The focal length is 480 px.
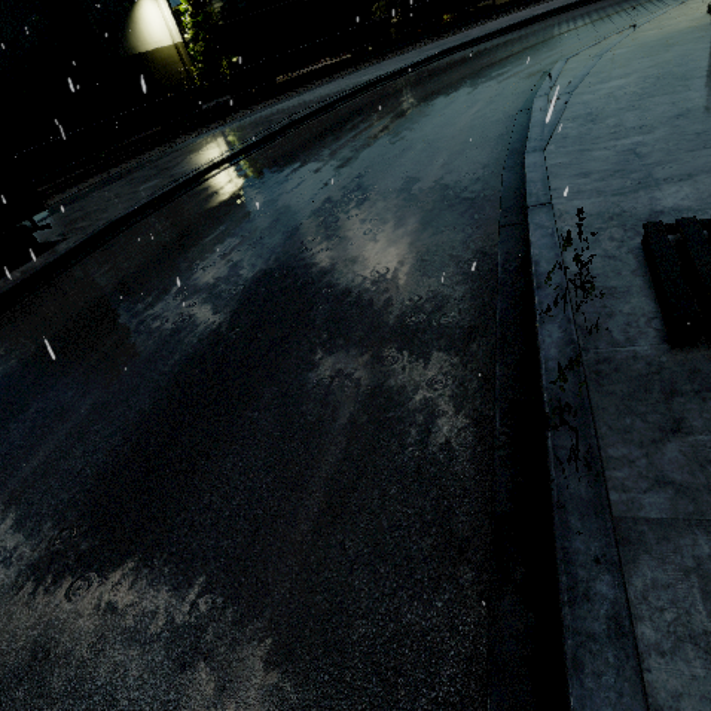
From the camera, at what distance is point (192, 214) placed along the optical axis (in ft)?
43.9

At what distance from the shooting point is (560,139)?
901 centimetres

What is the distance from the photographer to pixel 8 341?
9.22 metres

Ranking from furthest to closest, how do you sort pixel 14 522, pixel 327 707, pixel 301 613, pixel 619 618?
pixel 14 522 > pixel 301 613 > pixel 327 707 > pixel 619 618

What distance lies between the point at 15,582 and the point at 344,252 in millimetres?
6218

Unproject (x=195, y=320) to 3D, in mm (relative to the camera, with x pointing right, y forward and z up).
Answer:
(-2505, 7589, 517)

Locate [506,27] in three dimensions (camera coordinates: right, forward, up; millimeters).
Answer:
(8053, 26875, 17267)

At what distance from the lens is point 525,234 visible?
6693 mm

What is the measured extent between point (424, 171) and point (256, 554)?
919 cm

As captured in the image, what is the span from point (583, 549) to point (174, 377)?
5246mm

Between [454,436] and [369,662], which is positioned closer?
[369,662]

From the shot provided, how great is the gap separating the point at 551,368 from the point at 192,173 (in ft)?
52.8

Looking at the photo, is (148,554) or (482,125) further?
(482,125)

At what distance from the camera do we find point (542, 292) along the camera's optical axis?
4.99 m

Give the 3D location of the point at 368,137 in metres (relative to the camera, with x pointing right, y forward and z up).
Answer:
(0.40, 15.10, 6.53)

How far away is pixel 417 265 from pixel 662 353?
149 inches

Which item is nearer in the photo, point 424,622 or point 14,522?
point 424,622

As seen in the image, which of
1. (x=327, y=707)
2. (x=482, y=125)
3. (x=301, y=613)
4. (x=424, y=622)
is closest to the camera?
(x=327, y=707)

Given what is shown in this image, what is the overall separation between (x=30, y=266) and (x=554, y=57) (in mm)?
17736

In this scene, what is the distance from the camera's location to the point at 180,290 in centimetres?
885

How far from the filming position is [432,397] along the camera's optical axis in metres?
4.55

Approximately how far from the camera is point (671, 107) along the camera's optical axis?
8682mm

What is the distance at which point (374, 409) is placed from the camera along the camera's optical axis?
4639 millimetres
